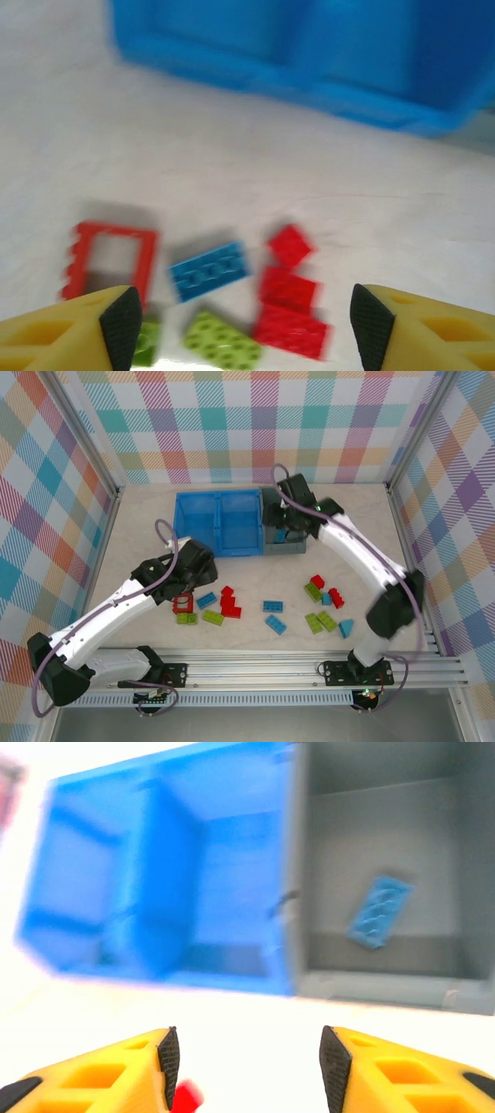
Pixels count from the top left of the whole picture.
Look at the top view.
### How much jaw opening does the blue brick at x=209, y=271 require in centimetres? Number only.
3.1

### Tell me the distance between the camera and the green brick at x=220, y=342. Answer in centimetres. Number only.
24.5

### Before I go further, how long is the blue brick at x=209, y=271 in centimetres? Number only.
6.2

